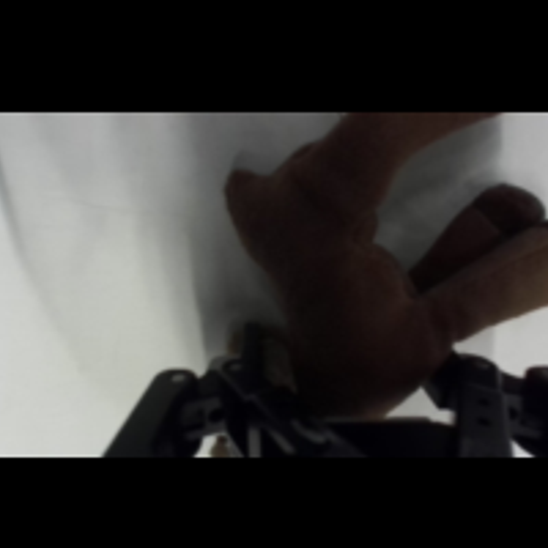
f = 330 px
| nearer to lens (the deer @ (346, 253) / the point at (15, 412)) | the deer @ (346, 253) |
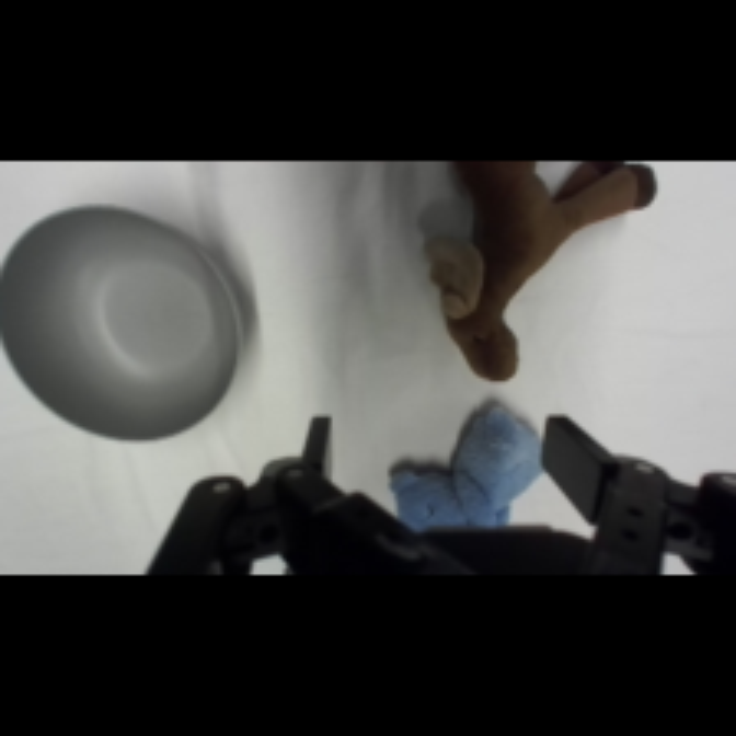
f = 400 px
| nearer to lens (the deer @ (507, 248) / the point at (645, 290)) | the deer @ (507, 248) |
